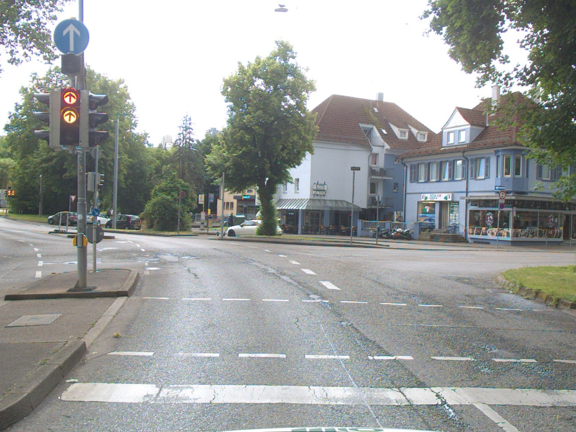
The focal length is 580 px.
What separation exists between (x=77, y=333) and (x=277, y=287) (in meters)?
5.55

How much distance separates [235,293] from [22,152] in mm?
78642

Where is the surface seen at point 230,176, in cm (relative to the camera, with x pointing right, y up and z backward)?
(-384, 248, -3876)

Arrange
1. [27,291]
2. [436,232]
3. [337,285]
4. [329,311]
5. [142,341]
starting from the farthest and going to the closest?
[436,232] > [337,285] > [27,291] > [329,311] > [142,341]

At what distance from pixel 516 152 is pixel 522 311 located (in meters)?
35.9

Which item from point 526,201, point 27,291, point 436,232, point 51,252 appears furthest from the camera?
point 436,232

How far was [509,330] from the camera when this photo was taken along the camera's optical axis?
809cm

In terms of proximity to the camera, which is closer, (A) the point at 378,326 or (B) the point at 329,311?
(A) the point at 378,326

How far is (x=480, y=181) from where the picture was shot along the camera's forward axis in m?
46.0

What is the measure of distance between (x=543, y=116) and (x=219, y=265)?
9713 mm

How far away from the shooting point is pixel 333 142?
2242 inches

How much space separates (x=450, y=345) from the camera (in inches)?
270

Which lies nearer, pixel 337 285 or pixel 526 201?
pixel 337 285

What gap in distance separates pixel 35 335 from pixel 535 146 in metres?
12.7

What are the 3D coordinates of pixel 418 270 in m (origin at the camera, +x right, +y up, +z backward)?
(4.03, -1.59, -17.84)

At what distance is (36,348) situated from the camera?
5.92m

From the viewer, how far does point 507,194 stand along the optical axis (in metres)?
40.7

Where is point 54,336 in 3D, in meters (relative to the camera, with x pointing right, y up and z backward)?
(-2.77, -1.37, -7.02)

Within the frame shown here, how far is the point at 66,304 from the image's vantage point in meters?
9.67

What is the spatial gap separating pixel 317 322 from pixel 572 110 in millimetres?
9459

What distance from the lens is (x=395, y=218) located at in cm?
5316

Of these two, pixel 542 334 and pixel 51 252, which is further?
pixel 51 252

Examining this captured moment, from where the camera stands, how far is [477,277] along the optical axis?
16643mm
